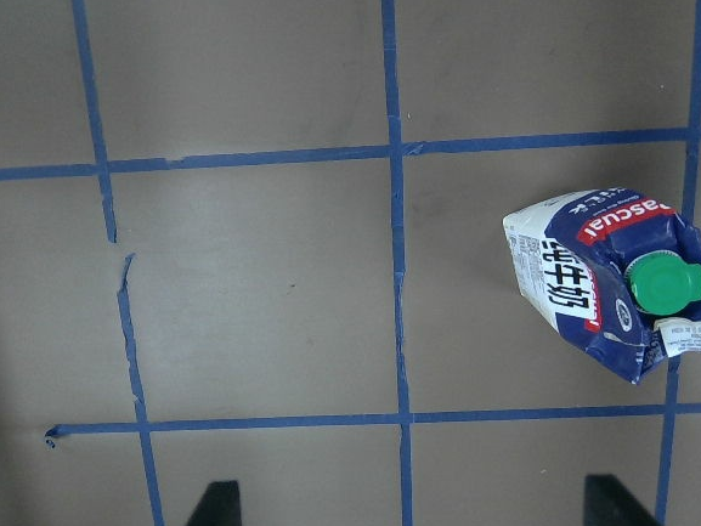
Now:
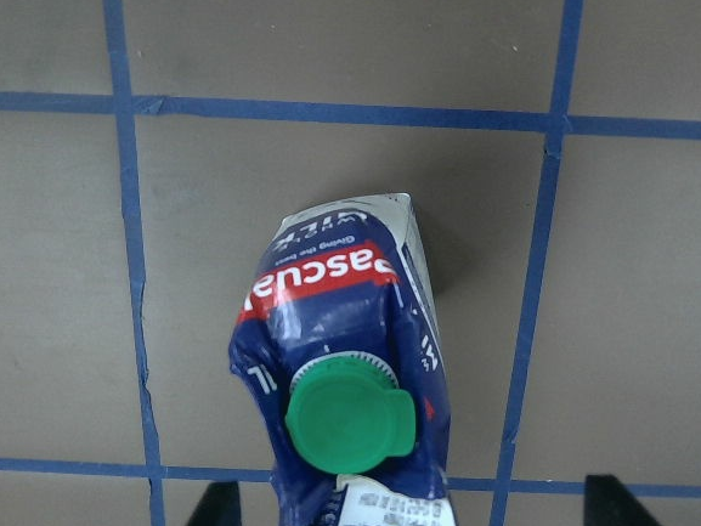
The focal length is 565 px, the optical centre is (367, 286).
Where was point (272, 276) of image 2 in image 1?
[599, 219]
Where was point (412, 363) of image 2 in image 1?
[699, 250]
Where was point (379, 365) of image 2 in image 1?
[675, 255]
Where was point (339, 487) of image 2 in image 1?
[655, 329]
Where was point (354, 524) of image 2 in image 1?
[674, 340]
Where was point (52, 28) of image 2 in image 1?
[351, 104]
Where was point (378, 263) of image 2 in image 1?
[661, 205]
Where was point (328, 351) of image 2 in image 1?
[646, 252]
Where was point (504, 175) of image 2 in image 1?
[659, 172]
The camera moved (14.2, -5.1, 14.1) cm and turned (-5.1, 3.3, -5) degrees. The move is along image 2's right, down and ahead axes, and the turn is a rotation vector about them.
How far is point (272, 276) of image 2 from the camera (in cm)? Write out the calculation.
Same point in image 1: (599, 219)
Lens distortion: small
Without the rotation = (599, 219) rotated by (5.1, -3.3, 5) degrees = (572, 188)
Shift in x = 572 - 272 = 300 px
Pixels from centre = 572 - 367 = 205 px
Depth = (focal length * move right - pixels from centre * move ahead) / shift = (565 * 14.2 - 205 * 14.1) / 300 = (8023 - 2890.5) / 300 = 5132.5 / 300 = 17.1 cm
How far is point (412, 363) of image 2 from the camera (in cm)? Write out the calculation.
Same point in image 1: (699, 250)
Lens distortion: small
Without the rotation = (699, 250) rotated by (5.1, -3.3, 5) degrees = (663, 228)
Shift in x = 663 - 412 = 251 px
Pixels from centre = 663 - 367 = 296 px
Depth = (focal length * move right - pixels from centre * move ahead) / shift = (565 * 14.2 - 296 * 14.1) / 251 = (8023 - 4173.6) / 251 = 3849.4 / 251 = 15.3 cm
